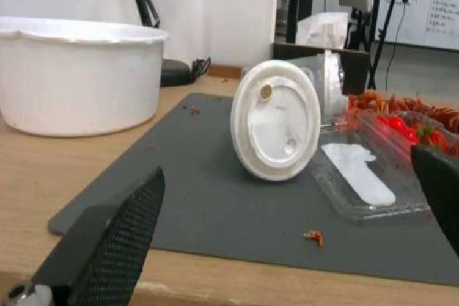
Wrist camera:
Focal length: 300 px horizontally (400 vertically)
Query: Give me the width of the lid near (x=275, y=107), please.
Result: Something like 0.09 m.
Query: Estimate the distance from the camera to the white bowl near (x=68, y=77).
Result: 0.33 m from the camera.
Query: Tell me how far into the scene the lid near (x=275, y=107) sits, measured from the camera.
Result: Looks like 0.28 m.
